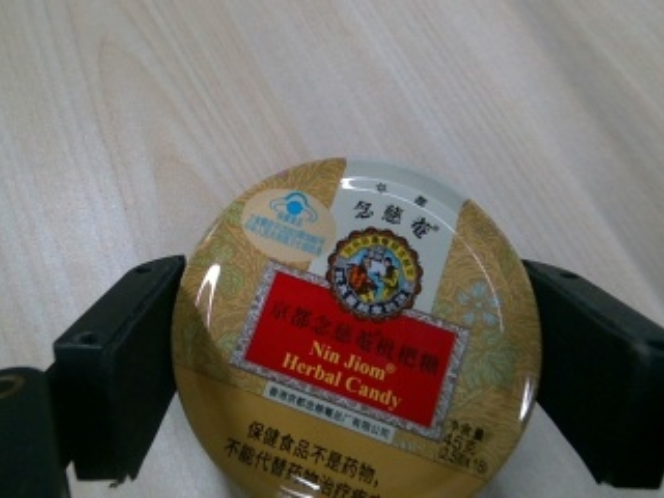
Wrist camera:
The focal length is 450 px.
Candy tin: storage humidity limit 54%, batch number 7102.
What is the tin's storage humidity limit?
The tin's storage humidity limit is 54%.

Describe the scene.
A round, mostly gold tin of Nin Jiom Herbal Candy sits between two black gripper fingers. Its lid has a red label and Chinese writing. Behind it is a pale surface with a wood-grain pattern.

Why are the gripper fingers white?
They're black, not white.

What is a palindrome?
A palindrome is a word or phrase that reads the same forwards and backwards, such as "level".

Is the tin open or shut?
Shut.

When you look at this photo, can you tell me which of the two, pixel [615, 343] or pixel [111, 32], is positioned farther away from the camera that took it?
Pixel [111, 32] is farther.

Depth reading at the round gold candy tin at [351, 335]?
About 72 millimetres.

